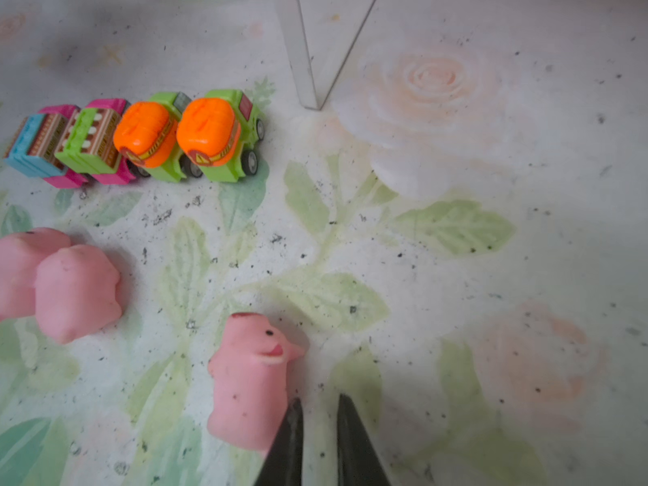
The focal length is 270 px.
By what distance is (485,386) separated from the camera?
0.11 metres

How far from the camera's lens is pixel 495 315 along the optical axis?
0.386 feet

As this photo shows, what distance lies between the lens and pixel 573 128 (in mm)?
147

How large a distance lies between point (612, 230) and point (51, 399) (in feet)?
0.90

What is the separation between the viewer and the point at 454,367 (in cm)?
11.2

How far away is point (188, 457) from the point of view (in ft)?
0.36

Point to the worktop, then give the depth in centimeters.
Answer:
(569, 211), 13.1 centimeters

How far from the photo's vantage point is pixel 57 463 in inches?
4.58

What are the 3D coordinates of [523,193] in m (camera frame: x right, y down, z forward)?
(0.098, -0.022, 0.137)

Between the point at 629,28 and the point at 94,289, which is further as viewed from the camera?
the point at 629,28

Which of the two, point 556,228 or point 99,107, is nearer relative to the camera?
point 556,228

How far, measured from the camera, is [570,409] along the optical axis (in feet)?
0.34

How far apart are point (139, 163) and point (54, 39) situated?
20.6cm

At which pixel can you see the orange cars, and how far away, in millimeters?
(208, 126), 128 millimeters

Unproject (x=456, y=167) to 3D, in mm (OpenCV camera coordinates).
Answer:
(70, -36, 146)

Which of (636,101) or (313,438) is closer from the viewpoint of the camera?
(313,438)

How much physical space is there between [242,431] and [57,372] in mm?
115

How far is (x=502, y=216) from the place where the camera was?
134mm

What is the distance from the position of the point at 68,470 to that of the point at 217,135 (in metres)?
0.16
